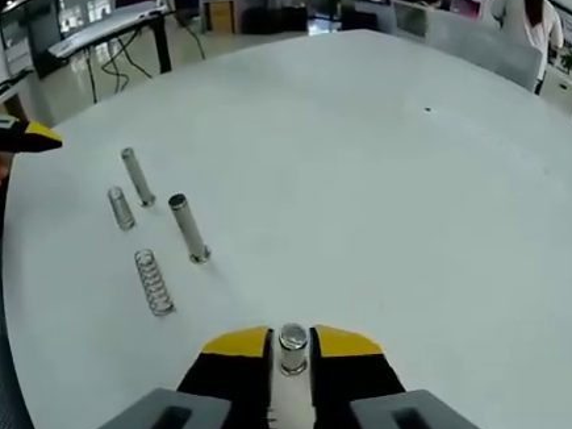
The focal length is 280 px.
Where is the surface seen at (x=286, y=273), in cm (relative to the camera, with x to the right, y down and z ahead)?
(0.0, 4.1, 19.3)

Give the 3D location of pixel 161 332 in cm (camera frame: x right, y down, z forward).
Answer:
(-8.2, 7.8, 15.8)

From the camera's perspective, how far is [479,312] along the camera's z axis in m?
0.159

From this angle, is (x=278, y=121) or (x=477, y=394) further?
(x=278, y=121)

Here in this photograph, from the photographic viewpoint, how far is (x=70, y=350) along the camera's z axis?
0.453 ft

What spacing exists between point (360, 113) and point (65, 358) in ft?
1.415

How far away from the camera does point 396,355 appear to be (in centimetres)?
14.7

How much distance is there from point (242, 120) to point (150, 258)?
229mm

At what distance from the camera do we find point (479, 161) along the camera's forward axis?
0.291m

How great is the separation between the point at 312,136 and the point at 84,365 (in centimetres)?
32.0

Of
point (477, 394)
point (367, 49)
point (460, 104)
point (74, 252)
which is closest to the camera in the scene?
point (477, 394)

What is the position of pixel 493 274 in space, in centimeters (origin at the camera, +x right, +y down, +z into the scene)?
(17.3, 5.1, 18.0)

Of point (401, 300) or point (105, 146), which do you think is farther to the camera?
point (105, 146)

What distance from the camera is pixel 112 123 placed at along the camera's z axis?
0.375 metres

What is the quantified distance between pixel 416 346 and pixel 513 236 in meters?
0.164

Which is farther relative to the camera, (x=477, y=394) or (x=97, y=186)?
(x=97, y=186)

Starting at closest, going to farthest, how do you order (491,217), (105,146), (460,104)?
(491,217), (105,146), (460,104)

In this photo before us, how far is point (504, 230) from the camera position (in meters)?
0.211

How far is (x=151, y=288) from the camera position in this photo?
178 mm

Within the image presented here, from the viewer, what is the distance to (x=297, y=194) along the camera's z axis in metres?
0.249

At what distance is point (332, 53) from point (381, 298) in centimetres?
63.9

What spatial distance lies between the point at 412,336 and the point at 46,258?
12.47 inches

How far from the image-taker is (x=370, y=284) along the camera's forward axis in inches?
7.22
